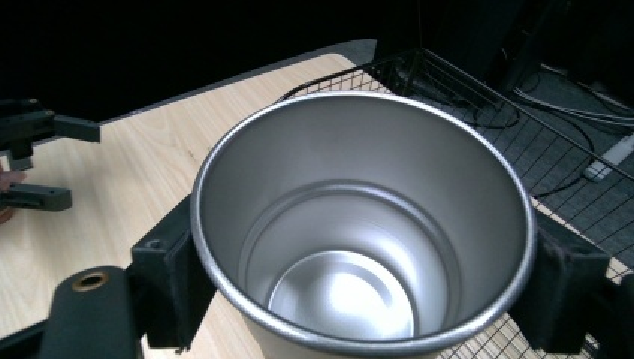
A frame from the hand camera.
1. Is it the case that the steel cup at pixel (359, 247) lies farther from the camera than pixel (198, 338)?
no
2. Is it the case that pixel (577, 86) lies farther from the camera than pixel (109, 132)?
yes
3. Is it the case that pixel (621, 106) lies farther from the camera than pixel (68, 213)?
yes
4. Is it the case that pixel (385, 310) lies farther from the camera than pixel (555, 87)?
no
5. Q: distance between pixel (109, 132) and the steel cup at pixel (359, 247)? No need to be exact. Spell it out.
forty-four centimetres
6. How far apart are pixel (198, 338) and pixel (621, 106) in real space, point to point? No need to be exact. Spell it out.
two hundred forty-five centimetres
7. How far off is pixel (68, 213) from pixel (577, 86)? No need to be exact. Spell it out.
two hundred fifty-two centimetres
